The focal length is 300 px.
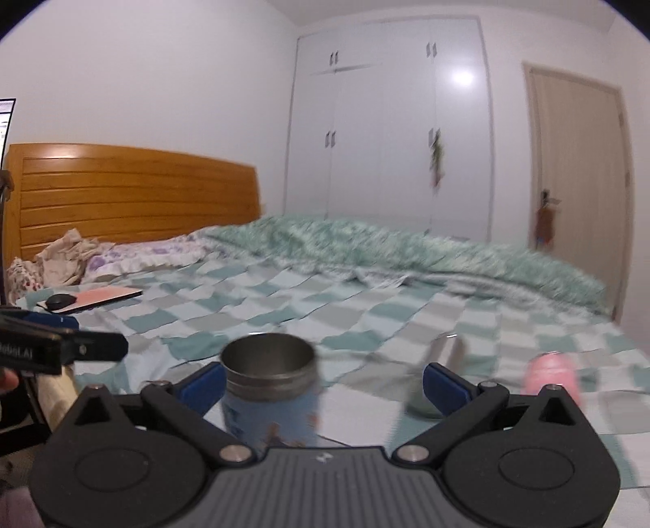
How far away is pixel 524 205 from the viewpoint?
1698 mm

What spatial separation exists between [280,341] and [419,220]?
6.743 ft

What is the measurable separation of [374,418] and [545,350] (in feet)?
1.419

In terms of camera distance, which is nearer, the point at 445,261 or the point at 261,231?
the point at 445,261

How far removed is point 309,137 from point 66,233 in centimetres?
210.2

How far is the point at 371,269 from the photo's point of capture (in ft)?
3.439

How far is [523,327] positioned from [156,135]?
75.86 inches

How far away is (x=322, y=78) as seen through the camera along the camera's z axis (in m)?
2.203

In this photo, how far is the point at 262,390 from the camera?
7.58 inches

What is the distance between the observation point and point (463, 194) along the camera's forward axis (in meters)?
1.897

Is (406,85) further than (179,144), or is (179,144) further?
(406,85)

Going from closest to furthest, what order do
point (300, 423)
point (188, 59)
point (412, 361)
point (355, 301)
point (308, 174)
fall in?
point (300, 423), point (412, 361), point (355, 301), point (188, 59), point (308, 174)

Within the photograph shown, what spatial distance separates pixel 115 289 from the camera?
29.52 inches

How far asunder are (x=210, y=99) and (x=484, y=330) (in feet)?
6.823

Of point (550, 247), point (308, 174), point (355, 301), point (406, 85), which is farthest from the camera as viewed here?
point (308, 174)

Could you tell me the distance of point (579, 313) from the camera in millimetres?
697

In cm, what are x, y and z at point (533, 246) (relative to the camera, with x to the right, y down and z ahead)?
(145.2, -33.4, 171.8)

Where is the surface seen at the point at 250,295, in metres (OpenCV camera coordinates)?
(-0.199, 0.003, 0.802)

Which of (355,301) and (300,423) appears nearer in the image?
(300,423)

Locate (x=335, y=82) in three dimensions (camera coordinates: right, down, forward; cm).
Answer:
(10.1, -183.6, 215.4)

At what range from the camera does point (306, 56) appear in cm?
221.9

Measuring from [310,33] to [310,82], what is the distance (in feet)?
2.104

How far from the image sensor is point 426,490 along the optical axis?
4.5cm
